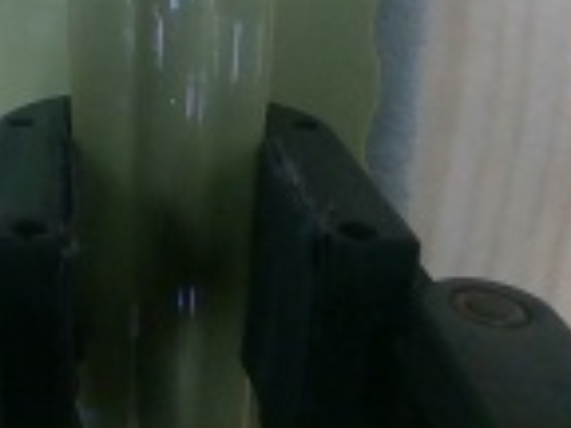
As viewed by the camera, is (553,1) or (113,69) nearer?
(113,69)

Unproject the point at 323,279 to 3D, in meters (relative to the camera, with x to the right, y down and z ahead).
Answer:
(0.003, 0.006, 0.081)

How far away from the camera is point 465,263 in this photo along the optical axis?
0.603 ft

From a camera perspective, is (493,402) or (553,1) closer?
(493,402)

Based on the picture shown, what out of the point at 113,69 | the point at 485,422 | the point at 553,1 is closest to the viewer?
the point at 485,422

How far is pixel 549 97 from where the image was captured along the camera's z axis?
171 mm

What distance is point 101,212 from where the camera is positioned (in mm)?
95

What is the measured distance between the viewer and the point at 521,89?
172 mm

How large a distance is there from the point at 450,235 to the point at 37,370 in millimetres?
118

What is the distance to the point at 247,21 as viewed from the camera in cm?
9.4

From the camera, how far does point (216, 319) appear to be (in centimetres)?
10.0

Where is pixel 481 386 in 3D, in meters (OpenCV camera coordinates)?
(0.014, 0.013, 0.070)

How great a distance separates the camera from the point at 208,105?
0.094 m

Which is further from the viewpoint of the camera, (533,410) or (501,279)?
(501,279)

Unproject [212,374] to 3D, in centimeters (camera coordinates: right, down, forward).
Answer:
(-0.9, 1.8, 10.1)

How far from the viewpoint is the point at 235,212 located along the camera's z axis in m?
0.098

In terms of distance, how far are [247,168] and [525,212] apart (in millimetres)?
94

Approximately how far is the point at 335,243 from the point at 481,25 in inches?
4.03

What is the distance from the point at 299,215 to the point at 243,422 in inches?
1.23

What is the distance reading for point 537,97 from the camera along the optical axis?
0.171 m

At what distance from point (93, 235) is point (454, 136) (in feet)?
0.325

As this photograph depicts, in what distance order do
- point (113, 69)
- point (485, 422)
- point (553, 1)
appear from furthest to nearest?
point (553, 1), point (113, 69), point (485, 422)

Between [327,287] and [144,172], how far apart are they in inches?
1.00
